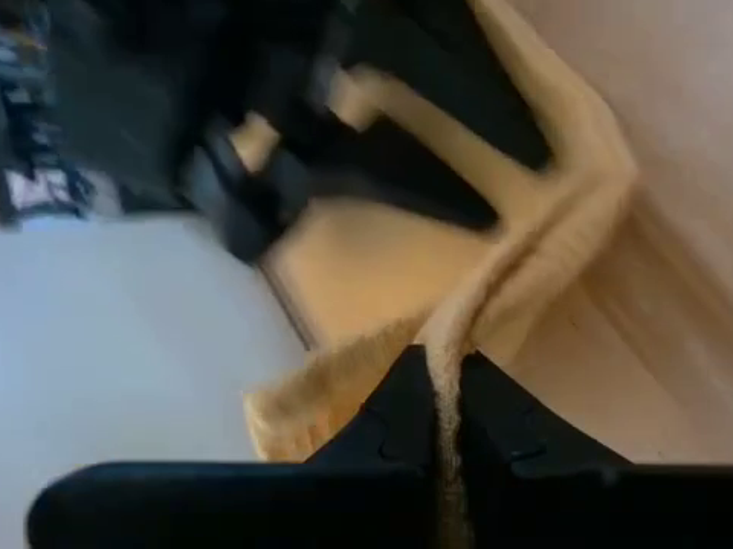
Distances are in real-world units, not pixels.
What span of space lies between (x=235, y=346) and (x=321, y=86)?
0.205m

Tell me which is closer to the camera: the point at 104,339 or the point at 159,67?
the point at 159,67

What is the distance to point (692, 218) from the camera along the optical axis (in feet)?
0.424

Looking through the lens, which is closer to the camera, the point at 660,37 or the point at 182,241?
the point at 660,37

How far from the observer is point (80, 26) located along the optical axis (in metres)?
0.119

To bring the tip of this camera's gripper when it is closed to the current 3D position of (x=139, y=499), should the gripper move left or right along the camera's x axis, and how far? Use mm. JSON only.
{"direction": "left", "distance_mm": 32}

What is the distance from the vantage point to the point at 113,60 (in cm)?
12.6

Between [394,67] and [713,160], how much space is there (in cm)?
9.4

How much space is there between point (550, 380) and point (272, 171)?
0.132 m

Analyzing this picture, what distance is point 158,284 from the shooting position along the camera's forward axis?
0.349m

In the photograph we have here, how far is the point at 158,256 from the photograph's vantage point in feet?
1.205

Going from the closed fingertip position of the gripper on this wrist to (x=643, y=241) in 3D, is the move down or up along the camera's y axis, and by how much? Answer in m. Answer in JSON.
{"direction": "up", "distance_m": 0.030}

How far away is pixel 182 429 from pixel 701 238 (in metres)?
0.268

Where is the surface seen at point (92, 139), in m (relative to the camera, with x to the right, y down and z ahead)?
(-0.076, -0.038, 0.142)

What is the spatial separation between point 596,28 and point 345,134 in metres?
0.094

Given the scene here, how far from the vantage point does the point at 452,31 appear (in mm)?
154

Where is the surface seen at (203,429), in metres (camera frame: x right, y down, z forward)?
(-0.093, 0.089, 0.288)

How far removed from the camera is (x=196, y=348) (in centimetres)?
32.1

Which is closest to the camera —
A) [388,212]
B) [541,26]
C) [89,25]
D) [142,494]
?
[142,494]

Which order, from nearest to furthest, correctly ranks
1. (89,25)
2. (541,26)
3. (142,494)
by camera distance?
(142,494) → (89,25) → (541,26)

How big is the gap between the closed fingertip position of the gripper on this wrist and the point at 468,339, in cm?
0.9

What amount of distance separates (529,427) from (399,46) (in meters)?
0.126

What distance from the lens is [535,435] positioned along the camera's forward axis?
62 millimetres

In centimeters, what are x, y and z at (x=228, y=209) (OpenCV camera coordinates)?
(-5.5, -2.6, 20.1)

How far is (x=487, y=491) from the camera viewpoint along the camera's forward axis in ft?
0.227

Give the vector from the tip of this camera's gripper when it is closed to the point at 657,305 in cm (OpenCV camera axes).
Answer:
(7.0, -1.1, 3.3)

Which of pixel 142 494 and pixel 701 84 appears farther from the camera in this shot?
pixel 701 84
